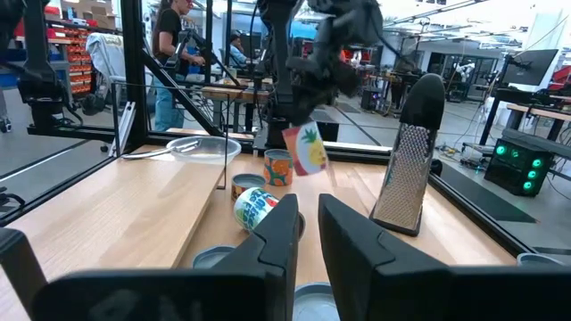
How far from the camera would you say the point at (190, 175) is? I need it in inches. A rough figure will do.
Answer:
19 in.
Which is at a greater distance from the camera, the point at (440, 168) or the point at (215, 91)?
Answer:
The point at (215, 91).
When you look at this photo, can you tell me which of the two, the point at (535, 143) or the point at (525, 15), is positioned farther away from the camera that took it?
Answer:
The point at (525, 15).
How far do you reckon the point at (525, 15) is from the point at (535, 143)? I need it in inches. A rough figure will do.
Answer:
97 in.
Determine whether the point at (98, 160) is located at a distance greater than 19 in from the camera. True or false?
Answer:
True.
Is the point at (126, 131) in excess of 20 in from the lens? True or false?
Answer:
True.
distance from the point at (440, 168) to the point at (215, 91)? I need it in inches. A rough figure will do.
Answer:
51 in.
